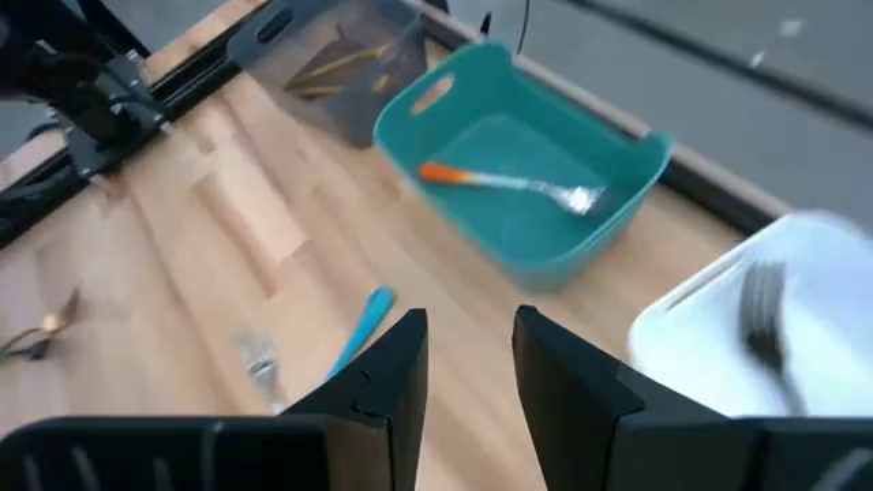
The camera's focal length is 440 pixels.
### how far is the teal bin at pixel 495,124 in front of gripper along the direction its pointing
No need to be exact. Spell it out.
Three hundred forty-nine millimetres.

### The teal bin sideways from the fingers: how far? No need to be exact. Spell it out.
Right: fifty millimetres.

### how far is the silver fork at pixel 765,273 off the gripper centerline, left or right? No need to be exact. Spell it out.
Right: two hundred three millimetres.

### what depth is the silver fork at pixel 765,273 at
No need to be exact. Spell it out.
Two hundred eighty millimetres.

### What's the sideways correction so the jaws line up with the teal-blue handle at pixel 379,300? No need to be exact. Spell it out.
Left: fifty-six millimetres.

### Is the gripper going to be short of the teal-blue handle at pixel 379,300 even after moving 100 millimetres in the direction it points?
Yes.

